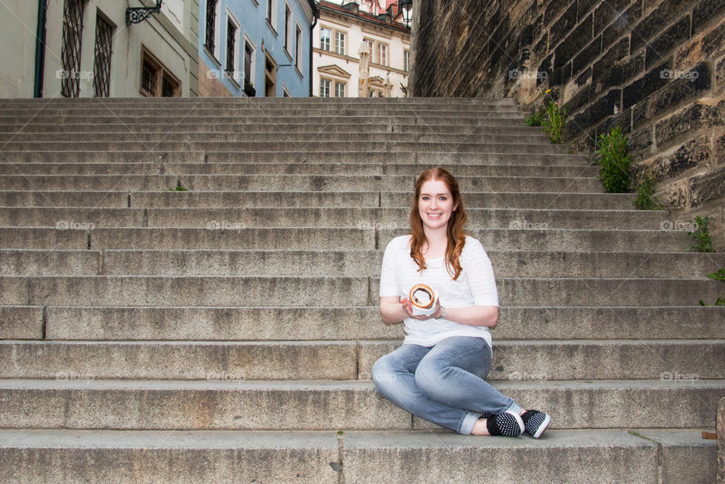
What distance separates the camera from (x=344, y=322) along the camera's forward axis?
3.25 metres

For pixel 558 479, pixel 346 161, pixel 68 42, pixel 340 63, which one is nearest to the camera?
pixel 558 479

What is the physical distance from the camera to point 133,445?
2.37m

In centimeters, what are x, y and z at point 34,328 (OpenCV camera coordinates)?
(-180, 47, 319)

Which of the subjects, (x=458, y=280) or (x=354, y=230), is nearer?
(x=458, y=280)

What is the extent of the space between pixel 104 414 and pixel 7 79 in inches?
303

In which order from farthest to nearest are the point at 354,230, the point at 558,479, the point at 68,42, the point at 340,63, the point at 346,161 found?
1. the point at 340,63
2. the point at 68,42
3. the point at 346,161
4. the point at 354,230
5. the point at 558,479

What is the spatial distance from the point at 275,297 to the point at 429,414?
1360 mm

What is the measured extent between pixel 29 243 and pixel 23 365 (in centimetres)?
145

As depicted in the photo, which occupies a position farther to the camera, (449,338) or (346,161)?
(346,161)

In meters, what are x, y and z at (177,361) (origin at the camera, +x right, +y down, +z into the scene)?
(-0.94, 0.61, 2.95)

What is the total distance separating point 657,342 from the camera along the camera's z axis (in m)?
3.08

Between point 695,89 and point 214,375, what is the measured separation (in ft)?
12.4

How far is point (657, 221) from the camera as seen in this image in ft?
14.5

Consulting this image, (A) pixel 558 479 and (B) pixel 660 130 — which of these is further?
(B) pixel 660 130

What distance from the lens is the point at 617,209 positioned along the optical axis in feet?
15.0

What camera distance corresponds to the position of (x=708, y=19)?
4.05m

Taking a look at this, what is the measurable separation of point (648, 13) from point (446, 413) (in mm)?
4049

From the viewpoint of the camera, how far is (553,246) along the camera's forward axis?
13.5 feet

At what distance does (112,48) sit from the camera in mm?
11312

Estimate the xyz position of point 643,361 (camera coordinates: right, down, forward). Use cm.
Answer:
(143, 61, 297)

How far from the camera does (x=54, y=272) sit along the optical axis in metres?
3.77

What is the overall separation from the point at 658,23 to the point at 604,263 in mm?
2230
